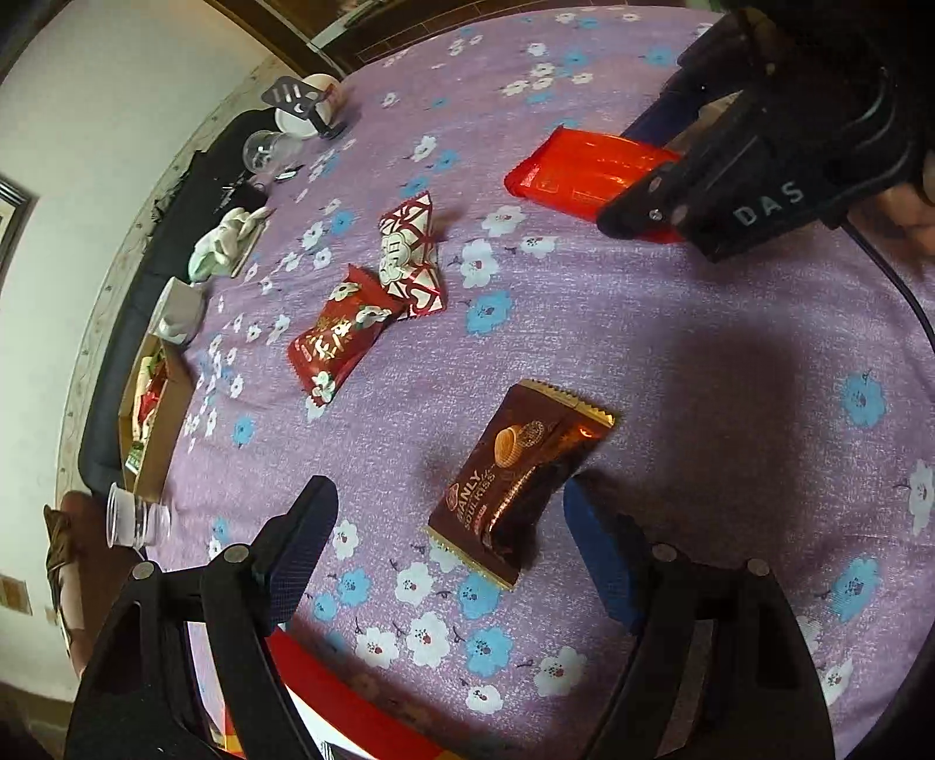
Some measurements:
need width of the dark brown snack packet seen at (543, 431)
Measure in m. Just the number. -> 0.033
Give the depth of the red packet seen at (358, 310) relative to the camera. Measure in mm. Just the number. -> 187
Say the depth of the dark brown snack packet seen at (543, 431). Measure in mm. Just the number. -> 120
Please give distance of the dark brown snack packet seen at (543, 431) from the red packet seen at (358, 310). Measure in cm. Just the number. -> 11.9
